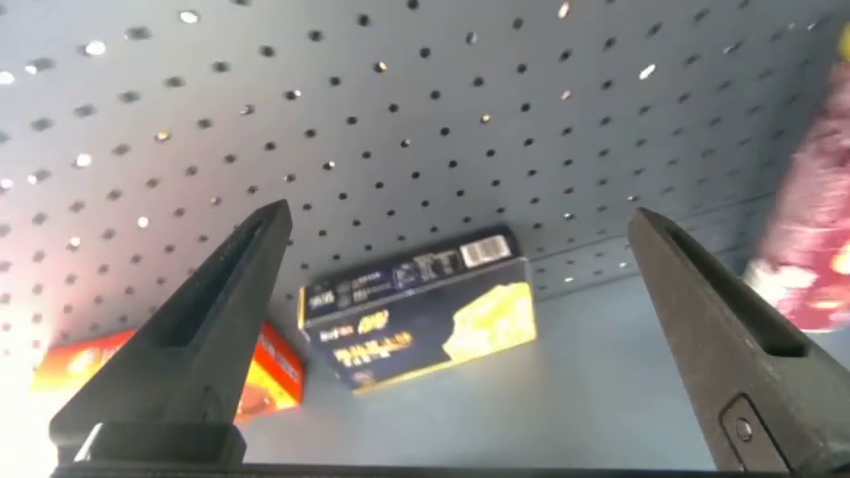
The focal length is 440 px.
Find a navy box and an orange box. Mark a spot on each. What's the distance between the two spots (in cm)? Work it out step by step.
Navy box: pixel (429, 310), depth ≈ 31.0 cm
Orange box: pixel (72, 363), depth ≈ 32.1 cm
Gap in the image plane ≈ 26.7 cm
Depth gap = 32.1 - 31.0 = 1.1 cm
Straight-line distance = √(gap in the image plane² + depth gap²) = √(26.7² + 1.1²) = 26.7 cm
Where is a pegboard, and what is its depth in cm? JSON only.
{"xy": [434, 118], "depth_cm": 26.2}
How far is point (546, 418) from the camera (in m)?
0.318
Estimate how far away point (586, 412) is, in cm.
31.6
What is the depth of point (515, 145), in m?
0.282
